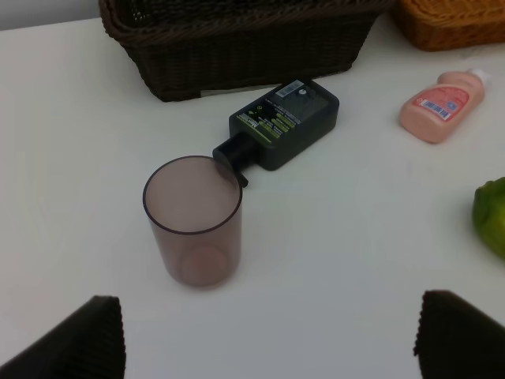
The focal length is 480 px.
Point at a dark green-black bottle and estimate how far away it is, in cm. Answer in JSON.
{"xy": [285, 121], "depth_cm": 45.9}
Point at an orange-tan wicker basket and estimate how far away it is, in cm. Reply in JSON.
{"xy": [449, 27], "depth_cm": 53.9}
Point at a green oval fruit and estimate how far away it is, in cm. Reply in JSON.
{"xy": [491, 216], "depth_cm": 39.5}
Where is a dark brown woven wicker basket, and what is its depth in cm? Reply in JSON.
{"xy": [253, 55], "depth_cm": 50.2}
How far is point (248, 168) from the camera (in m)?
0.475
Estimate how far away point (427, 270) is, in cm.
40.6
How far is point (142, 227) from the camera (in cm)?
43.1
